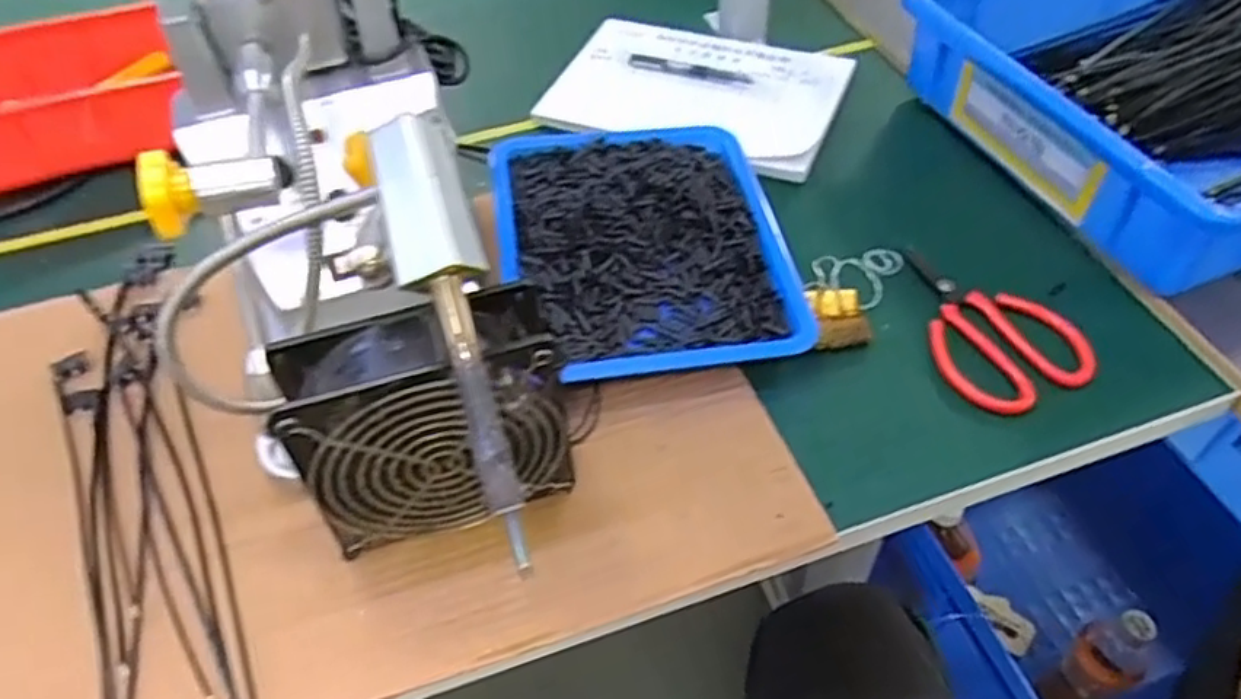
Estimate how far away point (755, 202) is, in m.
0.535
